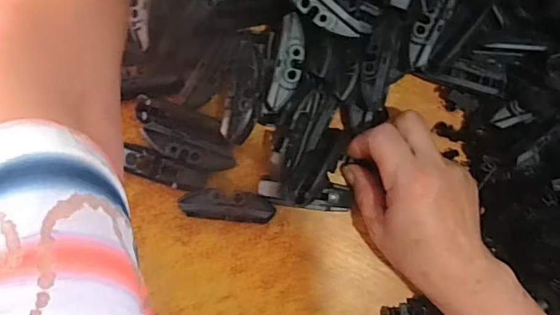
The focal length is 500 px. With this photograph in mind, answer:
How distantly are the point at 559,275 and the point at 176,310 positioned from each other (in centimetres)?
28.8

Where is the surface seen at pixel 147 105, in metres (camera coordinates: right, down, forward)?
(-0.099, -0.038, 0.369)

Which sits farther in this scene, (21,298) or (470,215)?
(470,215)

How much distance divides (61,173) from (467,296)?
0.26m

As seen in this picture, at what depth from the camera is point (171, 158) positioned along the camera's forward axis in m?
0.36

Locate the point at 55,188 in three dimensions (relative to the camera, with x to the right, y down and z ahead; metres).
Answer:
(-0.092, 0.013, 0.203)

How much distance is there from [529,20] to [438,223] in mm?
181

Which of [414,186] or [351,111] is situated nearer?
[414,186]

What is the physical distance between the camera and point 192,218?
0.39m

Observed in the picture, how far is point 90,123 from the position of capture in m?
0.26

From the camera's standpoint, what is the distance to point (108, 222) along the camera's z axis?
0.21 m

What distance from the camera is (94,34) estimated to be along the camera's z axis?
261mm

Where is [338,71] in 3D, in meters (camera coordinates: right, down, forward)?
(0.043, -0.063, 0.366)

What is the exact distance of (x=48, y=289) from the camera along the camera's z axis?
0.591 feet

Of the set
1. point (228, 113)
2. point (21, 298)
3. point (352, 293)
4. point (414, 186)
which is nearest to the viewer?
point (21, 298)

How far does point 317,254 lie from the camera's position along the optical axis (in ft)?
1.29

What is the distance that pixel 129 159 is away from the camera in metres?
0.36

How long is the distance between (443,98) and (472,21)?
6.3 cm

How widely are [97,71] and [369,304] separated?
0.876 feet

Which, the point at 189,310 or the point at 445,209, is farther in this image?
the point at 189,310

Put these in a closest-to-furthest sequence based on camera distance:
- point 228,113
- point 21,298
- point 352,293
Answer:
point 21,298
point 228,113
point 352,293

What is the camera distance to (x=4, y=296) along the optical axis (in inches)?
6.89

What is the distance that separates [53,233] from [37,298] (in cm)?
2.5
